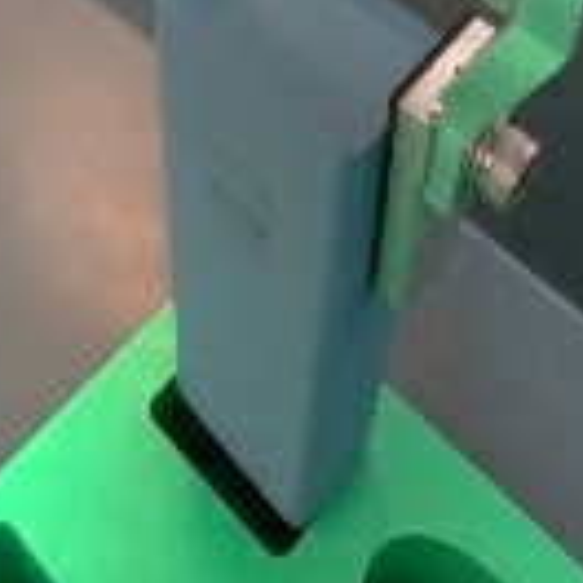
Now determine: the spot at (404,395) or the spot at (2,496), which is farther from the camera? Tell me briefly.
The spot at (404,395) is the farther one.
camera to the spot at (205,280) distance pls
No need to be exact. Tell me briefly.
Looks like 15 centimeters.
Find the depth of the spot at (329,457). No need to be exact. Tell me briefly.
The depth is 17 centimeters.
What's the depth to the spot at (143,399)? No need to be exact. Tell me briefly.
About 20 centimeters.
